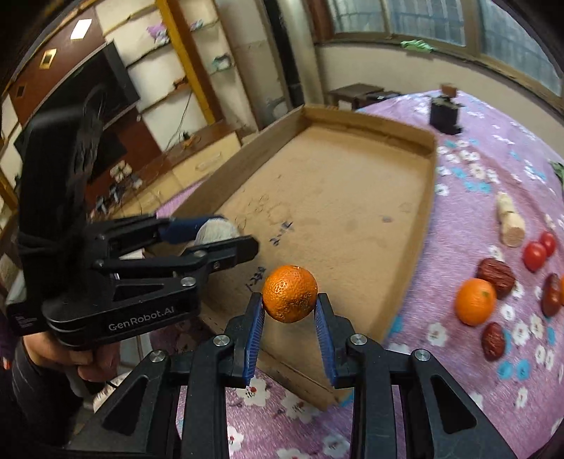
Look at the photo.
**Question:** In this image, which is closer: the cardboard tray at 351,180 or the orange at 290,289?
**Answer:** The orange.

**Question:** Does the orange at 290,289 measure wider than 14 mm across?
**Answer:** Yes.

**Question:** What's the camera's distance to the purple floral cloth at 284,416? Measure in millimetres. A rough figure will do.
**Answer:** ~112 mm.

